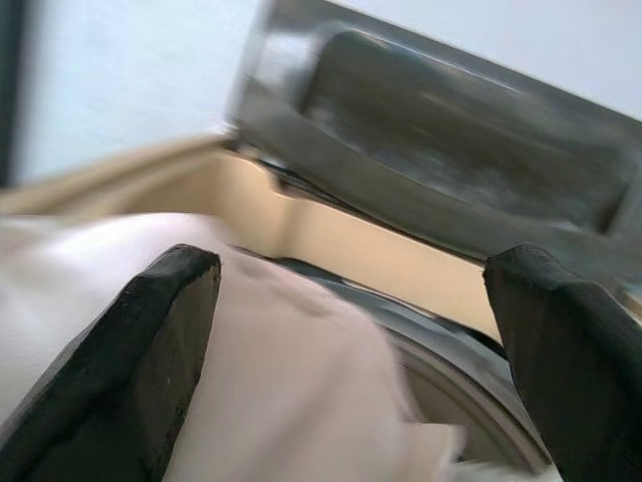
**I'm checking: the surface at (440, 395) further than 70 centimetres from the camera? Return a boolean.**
false

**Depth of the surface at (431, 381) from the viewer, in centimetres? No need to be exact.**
41 centimetres

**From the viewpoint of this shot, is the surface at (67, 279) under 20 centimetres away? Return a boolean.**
true

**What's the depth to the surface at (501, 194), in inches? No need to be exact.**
15 inches

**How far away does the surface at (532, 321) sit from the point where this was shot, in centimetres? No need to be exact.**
7 centimetres

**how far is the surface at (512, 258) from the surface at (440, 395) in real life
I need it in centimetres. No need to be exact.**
36 centimetres

